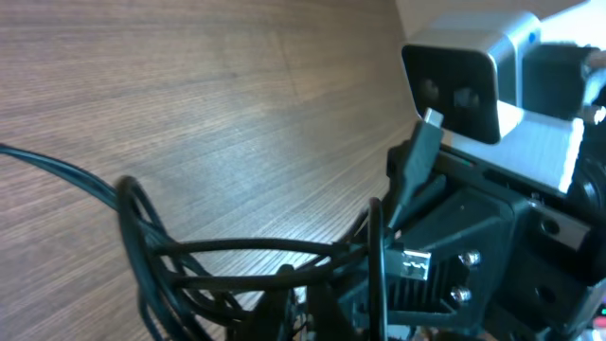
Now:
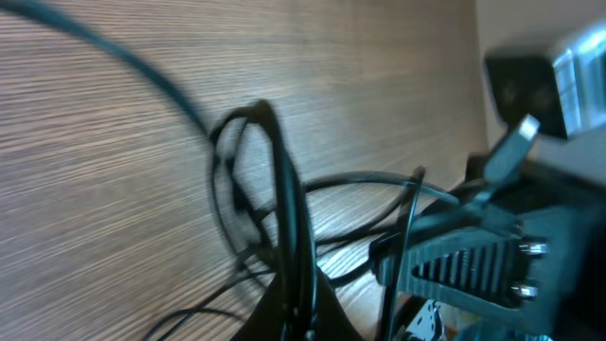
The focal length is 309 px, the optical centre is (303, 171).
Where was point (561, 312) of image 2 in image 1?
moved
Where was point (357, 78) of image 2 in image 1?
[293, 100]
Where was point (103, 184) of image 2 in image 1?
[38, 244]
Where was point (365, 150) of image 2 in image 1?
[313, 166]
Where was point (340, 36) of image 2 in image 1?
[269, 64]
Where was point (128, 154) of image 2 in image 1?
[62, 210]
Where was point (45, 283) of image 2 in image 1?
out of view
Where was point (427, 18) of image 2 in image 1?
[355, 35]
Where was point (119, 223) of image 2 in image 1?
[60, 279]
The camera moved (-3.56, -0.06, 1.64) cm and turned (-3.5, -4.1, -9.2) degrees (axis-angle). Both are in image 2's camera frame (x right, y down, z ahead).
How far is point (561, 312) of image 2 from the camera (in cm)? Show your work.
In image 1: it moved, so can't triangulate
Depth by eye ~ 12.8 cm
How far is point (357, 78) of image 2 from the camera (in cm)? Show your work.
In image 1: (293, 100)
Lens distortion: small
With the camera's turn undone = (293, 100) rotated by (3.5, 4.1, 9.2) degrees = (328, 81)
Parallax in x = 328 - 357 = -29 px
Pixels from centre = 328 - 303 = 25 px
Depth = (focal length * move right - pixels from centre * move ahead) / parallax = (309 * (-3.56) - 25 * 1.64) / (-29) = (-1100.04 - 41) / (-29) = -1141.04 / (-29) = 39.3 cm
